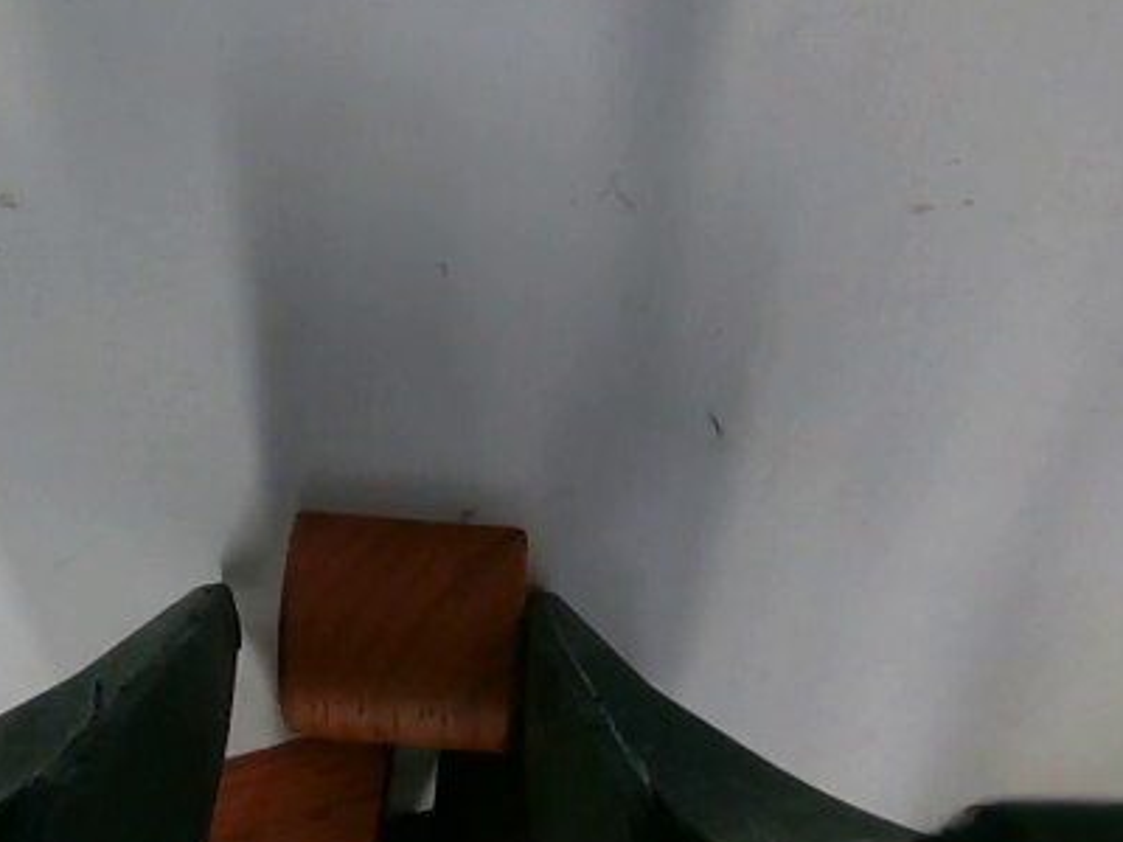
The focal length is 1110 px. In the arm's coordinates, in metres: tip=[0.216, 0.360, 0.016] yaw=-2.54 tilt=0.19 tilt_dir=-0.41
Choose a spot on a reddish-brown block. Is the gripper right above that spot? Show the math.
Reddish-brown block: pixel (400, 627)
Where the gripper would land: (373, 611)
Gap right in the picture ~ 0.005 m
Gap up in the picture ~ 0.011 m
Picture right, in the arm's axes = (cos(yaw), sin(yaw)) = (cos(-2.54), sin(-2.54)) = (-0.824, -0.566)
Picture up, in the arm's axes = (-sin(yaw), cos(yaw)) = (0.566, -0.824)
Move = gap right * picture right + gap up * picture up = 0.005 * (-0.824, -0.566) + 0.011 * (0.566, -0.824) = (0.002, -0.012) m
Goal = tip + move = (0.216, 0.360) + (0.002, -0.012) = (0.218, 0.348) m
Length of the move = sqrt(0.002**2 + (-0.012)**2) = 0.012 m
Lined up (within 0.02 m)? 0.012 < 0.02, so yes
